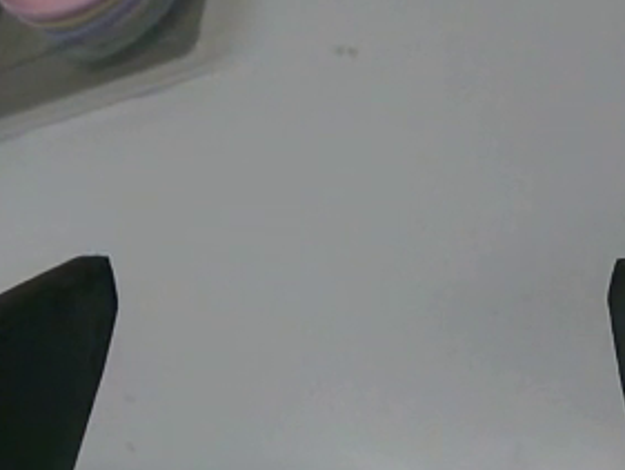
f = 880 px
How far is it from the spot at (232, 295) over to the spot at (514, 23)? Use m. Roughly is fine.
0.31 metres
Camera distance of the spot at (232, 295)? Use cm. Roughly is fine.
70 centimetres.
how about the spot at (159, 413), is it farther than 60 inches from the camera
No
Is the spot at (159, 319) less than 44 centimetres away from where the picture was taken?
No
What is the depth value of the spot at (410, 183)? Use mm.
It's roughly 652 millimetres from the lens.
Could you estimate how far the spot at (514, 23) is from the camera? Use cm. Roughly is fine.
Looks like 66 centimetres.
